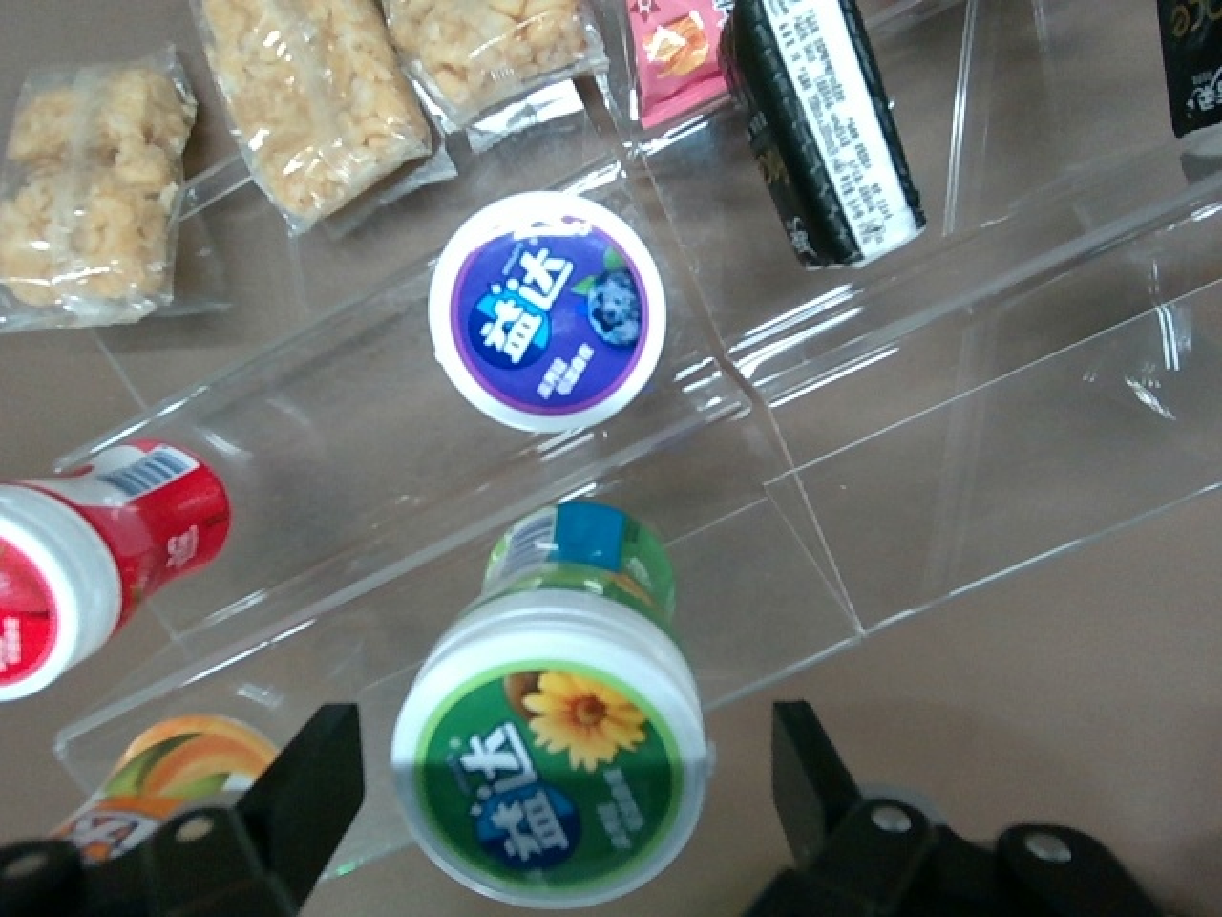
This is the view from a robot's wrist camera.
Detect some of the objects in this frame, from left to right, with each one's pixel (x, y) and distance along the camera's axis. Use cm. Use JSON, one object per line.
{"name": "pink snack packet", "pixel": [674, 42], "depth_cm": 25.1}
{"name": "clear acrylic display stand", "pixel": [821, 461], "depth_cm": 34.7}
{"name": "black snack package", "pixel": [823, 138], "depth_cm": 18.5}
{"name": "clear acrylic display stand", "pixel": [1053, 94], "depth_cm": 30.7}

